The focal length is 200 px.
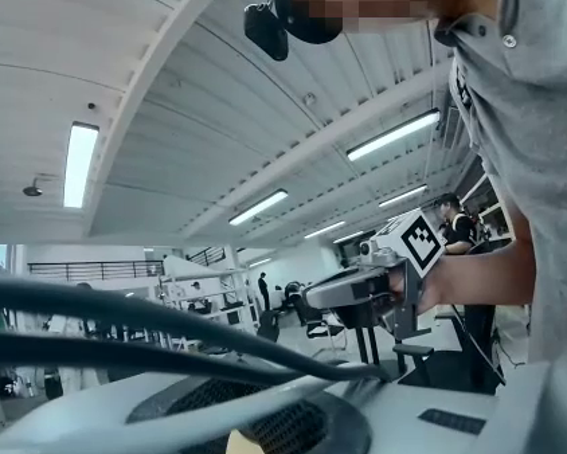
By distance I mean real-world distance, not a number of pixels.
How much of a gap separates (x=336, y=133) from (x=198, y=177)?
181.4cm

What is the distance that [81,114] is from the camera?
1072 millimetres

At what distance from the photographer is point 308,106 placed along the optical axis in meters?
2.005

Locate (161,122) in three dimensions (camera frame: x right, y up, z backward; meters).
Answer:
(-1.061, 1.009, -1.576)

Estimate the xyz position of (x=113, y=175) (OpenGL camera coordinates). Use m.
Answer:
(-1.942, 0.691, -1.850)

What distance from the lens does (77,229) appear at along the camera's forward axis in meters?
2.149

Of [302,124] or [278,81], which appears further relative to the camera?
[302,124]

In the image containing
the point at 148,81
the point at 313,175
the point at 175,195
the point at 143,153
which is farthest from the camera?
the point at 313,175

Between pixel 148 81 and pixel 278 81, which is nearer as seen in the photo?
pixel 148 81

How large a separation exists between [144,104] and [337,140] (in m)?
2.091

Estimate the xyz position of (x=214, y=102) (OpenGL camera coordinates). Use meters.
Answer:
(-0.560, 1.130, -1.623)

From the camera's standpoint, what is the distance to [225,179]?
279.0 centimetres

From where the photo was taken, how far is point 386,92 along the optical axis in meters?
1.992

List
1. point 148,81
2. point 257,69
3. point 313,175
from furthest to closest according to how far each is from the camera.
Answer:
point 313,175 → point 257,69 → point 148,81

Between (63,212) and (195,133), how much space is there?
2422mm

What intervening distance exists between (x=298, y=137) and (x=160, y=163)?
1.656 meters

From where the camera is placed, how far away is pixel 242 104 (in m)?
1.745

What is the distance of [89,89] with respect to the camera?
3.123 feet

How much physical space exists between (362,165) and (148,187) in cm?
332.3

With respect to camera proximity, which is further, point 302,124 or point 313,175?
point 313,175

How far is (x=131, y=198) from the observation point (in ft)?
7.755

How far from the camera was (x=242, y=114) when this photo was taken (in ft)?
6.099

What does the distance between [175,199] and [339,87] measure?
8.474 ft
